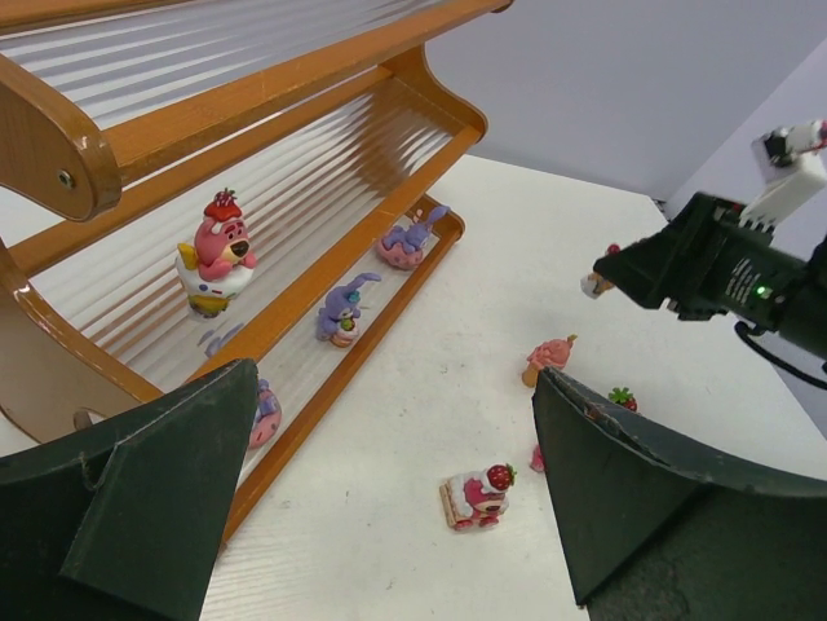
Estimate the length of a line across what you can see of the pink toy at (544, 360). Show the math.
Real size ≈ 7.0 cm
Edge pixels: (522, 375), (573, 342)
Apparent size = √((573 − 522)² + (375 − 342)²) = 61 px
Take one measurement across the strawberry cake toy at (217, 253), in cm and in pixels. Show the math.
Real size ≈ 4.2 cm
Edge pixels: (176, 269), (250, 242)
Apparent size = √((250 − 176)² + (269 − 242)²) = 79 px
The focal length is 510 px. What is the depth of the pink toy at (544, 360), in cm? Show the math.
Distance = focal length × real size ÷ apparent size = 510 × 7.0 ÷ 61 = 58.5 cm
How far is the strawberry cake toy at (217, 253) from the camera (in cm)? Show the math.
Distance = focal length × real size ÷ apparent size = 510 × 4.2 ÷ 79 = 27.1 cm
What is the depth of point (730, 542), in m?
0.057
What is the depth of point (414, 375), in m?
0.538
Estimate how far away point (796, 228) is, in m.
0.864
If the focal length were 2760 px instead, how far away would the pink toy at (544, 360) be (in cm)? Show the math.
Distance = focal length × real size ÷ apparent size = 2760 × 7.0 ÷ 61 = 316.7 cm
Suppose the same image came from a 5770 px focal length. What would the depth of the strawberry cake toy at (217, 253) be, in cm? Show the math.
Distance = focal length × real size ÷ apparent size = 5770 × 4.2 ÷ 79 = 306.8 cm
